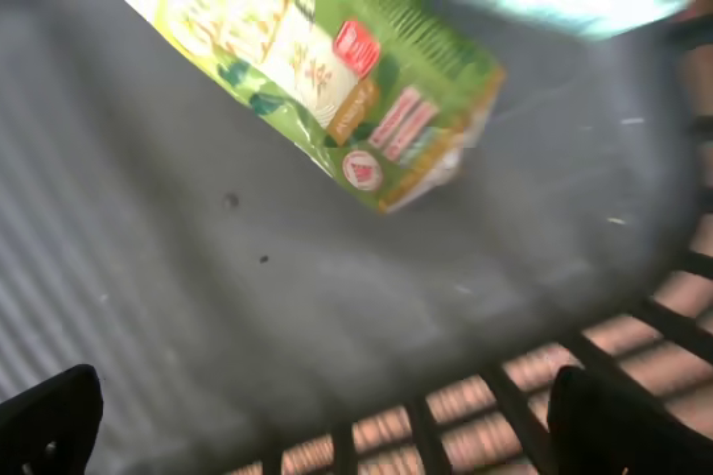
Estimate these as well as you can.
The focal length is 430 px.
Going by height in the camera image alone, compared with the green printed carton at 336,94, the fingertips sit lower.
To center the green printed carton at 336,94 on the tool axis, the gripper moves 0.007 m right and 0.053 m up.
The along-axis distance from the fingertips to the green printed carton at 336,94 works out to 0.079 m.
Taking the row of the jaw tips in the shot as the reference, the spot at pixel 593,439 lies below it.
